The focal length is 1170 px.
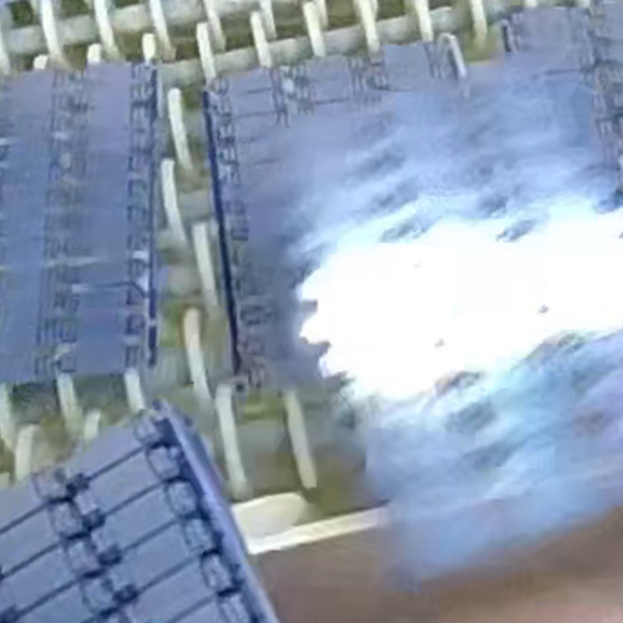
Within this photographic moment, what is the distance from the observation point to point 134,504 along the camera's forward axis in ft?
1.170

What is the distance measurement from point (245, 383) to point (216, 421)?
0.056 ft

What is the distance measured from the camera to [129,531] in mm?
355

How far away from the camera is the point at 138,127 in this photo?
18.96 inches

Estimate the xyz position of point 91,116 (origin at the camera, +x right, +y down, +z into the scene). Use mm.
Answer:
(-92, -82, 487)

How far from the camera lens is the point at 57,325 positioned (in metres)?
0.446

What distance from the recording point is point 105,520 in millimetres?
357

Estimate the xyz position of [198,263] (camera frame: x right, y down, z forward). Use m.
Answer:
(-0.043, -0.019, 0.452)

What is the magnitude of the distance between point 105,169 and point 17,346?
0.080 meters

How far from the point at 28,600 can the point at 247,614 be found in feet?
0.215

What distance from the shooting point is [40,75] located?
19.68 inches

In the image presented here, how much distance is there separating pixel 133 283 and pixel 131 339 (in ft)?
0.073

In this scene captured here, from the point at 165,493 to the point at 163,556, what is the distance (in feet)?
0.058

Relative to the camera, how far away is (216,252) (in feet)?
1.472

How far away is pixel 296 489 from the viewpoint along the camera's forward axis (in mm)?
422

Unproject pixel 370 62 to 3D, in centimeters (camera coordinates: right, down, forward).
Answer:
(2.5, -10.6, 48.7)

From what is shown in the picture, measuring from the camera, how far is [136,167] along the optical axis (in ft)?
1.549
